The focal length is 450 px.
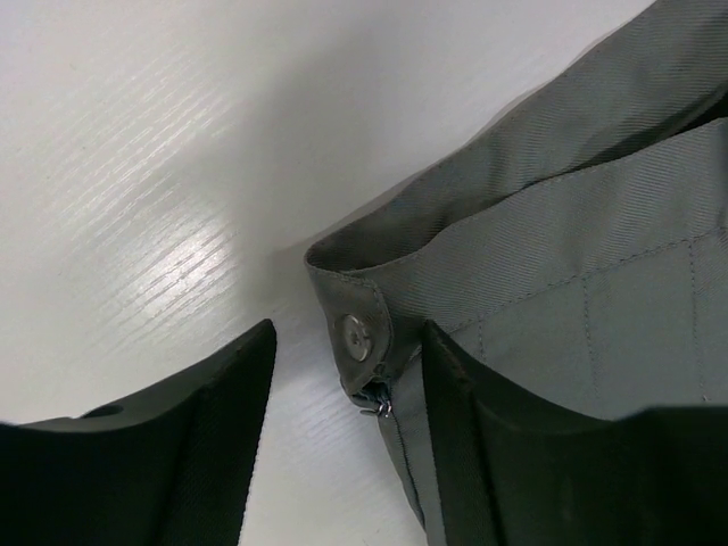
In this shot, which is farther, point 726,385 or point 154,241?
point 726,385

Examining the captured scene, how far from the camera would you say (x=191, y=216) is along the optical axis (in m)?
0.151

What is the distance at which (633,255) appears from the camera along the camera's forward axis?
169 millimetres

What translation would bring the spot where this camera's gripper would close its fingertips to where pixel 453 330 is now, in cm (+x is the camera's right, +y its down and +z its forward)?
(3.9, 0.3, 1.7)

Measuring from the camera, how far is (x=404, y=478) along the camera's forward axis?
0.609 feet

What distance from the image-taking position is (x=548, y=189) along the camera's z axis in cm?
15.7

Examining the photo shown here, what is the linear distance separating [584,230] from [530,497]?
0.130m

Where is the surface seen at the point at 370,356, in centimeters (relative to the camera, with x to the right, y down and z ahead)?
(0.2, 2.6, 14.6)

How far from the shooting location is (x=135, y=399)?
0.083 metres

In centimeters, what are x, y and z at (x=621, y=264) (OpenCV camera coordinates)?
(9.8, -0.5, 16.9)

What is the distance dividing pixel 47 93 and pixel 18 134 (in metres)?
0.016

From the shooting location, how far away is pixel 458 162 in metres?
0.155

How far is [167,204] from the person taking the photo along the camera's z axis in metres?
0.149

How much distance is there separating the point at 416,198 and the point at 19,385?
0.159 meters

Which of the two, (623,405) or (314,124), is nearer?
(314,124)

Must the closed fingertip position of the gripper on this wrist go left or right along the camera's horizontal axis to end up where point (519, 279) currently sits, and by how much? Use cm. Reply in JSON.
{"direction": "right", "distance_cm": 6.4}

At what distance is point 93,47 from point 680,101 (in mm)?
196

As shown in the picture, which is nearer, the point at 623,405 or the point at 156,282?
the point at 156,282

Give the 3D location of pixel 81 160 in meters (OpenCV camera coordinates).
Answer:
(-0.091, -0.037, 0.142)

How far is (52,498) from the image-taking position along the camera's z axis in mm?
50

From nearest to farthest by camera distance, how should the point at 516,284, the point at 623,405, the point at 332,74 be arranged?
the point at 332,74 → the point at 516,284 → the point at 623,405

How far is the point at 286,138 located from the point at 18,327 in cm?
11.4

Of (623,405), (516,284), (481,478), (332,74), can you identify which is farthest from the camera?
(623,405)

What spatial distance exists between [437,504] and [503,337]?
0.079 m

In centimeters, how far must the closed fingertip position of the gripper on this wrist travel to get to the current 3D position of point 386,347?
1.6

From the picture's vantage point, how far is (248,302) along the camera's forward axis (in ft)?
0.534

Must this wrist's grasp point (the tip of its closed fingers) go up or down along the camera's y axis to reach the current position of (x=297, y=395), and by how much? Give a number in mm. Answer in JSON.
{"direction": "down", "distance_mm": 30}
